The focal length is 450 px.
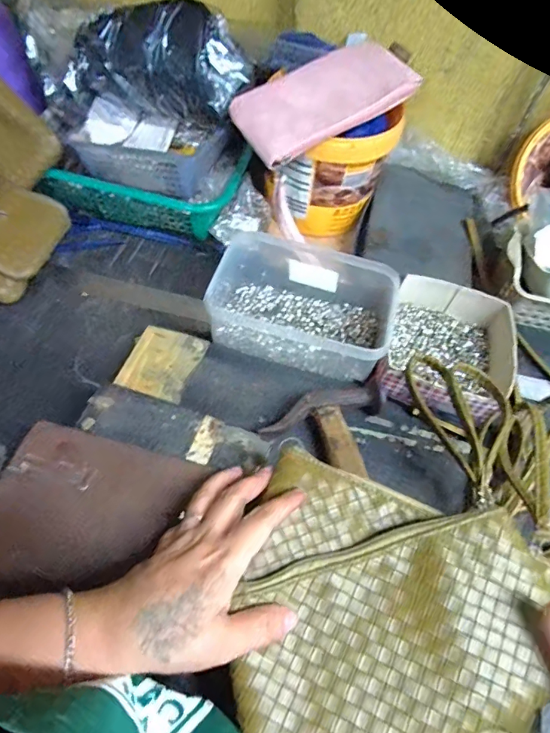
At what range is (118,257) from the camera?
1.895 ft

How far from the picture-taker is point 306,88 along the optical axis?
52.2 centimetres

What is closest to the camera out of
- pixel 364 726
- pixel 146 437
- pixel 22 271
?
pixel 364 726

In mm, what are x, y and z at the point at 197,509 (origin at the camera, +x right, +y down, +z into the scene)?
(-53, 98, 309)

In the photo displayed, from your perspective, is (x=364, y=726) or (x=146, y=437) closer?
(x=364, y=726)

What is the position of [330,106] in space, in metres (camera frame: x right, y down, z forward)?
(0.064, -0.300, 0.520)

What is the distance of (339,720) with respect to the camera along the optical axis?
0.26 metres

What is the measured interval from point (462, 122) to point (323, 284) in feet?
1.15

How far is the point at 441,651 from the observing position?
272mm

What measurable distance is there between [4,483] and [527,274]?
0.58 m

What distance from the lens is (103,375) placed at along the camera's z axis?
1.596 ft

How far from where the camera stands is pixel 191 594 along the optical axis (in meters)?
0.25

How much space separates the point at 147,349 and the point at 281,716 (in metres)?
0.34

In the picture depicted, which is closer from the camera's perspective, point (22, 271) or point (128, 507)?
point (128, 507)

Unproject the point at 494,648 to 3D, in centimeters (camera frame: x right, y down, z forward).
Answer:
(13.2, 17.0, 27.1)

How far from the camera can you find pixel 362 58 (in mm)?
538

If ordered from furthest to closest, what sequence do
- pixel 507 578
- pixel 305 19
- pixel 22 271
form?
pixel 305 19 → pixel 22 271 → pixel 507 578

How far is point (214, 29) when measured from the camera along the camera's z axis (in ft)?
1.57

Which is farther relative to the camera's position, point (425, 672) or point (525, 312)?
point (525, 312)

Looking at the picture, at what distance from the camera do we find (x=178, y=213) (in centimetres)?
58.4

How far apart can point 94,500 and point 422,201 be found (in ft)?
1.94

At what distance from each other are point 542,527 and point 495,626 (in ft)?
0.30

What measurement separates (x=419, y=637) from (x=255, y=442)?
0.19 meters
